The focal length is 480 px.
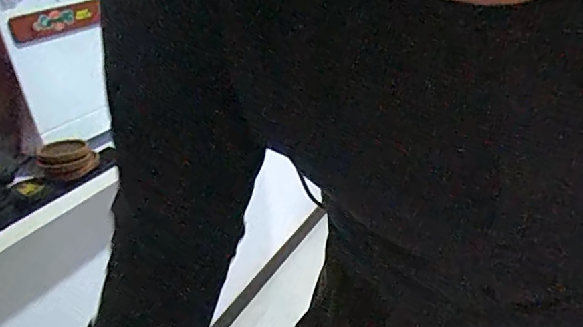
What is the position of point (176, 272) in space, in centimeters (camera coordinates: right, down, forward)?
(-10.2, 9.7, 42.6)

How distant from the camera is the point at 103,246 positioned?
48.83 inches

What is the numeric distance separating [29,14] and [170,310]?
732 millimetres

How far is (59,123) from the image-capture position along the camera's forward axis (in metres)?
1.01

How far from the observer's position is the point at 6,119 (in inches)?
38.63

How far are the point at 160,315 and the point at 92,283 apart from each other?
3.080 feet

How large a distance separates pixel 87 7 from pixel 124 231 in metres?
0.76

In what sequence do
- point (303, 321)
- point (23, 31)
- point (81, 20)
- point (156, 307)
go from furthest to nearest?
point (81, 20) > point (23, 31) > point (303, 321) > point (156, 307)

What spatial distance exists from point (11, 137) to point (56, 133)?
0.08 metres

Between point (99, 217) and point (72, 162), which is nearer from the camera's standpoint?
point (72, 162)

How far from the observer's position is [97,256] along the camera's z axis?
1.23 metres

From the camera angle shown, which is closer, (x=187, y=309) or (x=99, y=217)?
(x=187, y=309)

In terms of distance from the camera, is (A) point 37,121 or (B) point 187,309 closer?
(B) point 187,309

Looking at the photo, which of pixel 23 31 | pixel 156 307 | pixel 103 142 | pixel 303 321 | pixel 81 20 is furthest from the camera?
pixel 103 142

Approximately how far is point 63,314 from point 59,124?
0.50 metres

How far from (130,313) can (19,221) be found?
0.60 metres

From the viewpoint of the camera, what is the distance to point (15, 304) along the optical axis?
3.353 feet

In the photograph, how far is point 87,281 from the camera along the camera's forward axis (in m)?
1.24

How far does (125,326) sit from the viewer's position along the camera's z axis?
0.41 m

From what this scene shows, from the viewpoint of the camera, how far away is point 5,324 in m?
1.04

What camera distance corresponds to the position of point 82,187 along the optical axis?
0.99 metres

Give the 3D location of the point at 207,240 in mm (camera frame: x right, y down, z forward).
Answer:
(-75, 69, 431)

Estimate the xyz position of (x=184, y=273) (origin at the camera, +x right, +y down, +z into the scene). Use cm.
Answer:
(-9.5, 9.9, 43.0)
